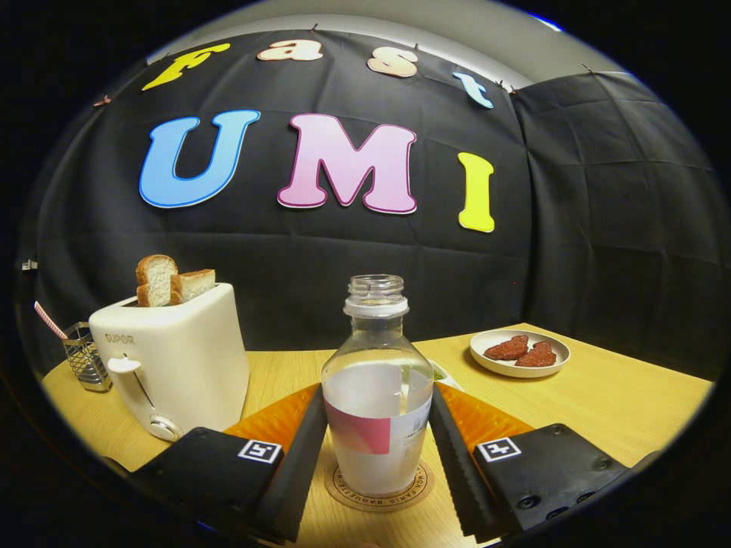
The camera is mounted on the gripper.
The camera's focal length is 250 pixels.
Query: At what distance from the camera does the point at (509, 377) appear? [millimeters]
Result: About 306 millimeters.
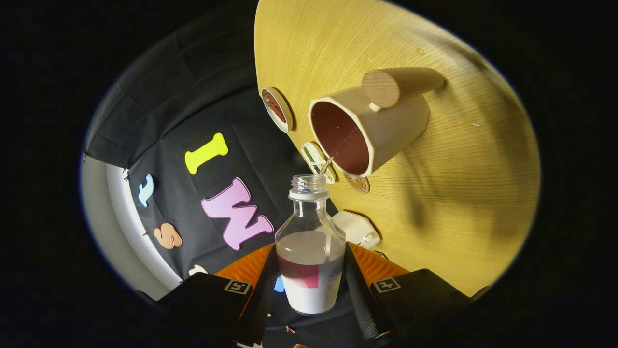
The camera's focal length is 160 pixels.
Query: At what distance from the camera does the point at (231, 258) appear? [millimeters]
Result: About 674 millimeters.
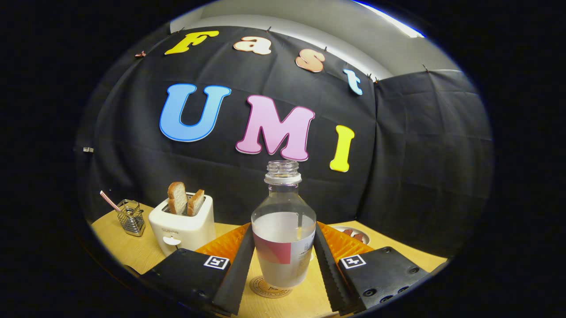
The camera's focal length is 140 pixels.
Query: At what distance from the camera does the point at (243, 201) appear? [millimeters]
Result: About 572 millimeters.
